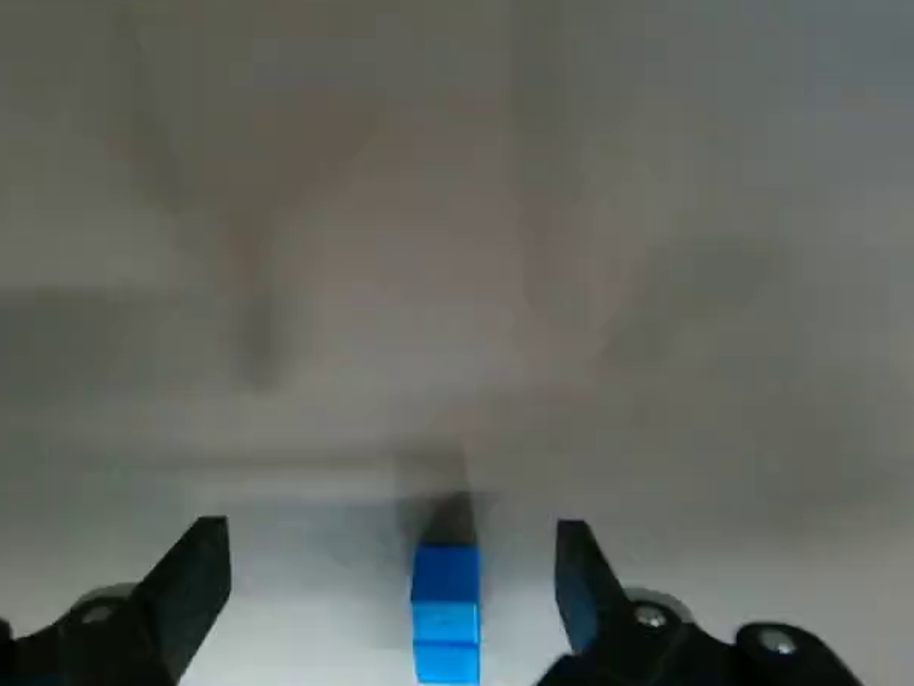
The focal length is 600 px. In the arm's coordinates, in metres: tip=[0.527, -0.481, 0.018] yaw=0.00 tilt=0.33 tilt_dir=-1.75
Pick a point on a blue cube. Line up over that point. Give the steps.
Blue cube: pixel (447, 614)
Spot straight below the gripper: (403, 490)
Offset right in the image ≈ 0.013 m
Offset up in the image ≈ -0.022 m
Image right, in the arm's axes = (cos(yaw), sin(yaw)) = (cos(0.00), sin(0.00)) = (1.000, 0.000)
Image up, in the arm's axes = (-sin(yaw), cos(yaw)) = (0.000, 1.000)
Move = offset right × image right + offset up × image up = 0.013 × (1.000, 0.000) + (-0.022) × (0.000, 1.000) = (0.013, -0.022) m
New position = tip + move = (0.527, -0.481) + (0.013, -0.022) = (0.540, -0.503) m
Length of the move = √(0.013² + (-0.022)²) = 0.026 m
Already lined up (within 0.02 m)? 0.026 ≥ 0.02, so no
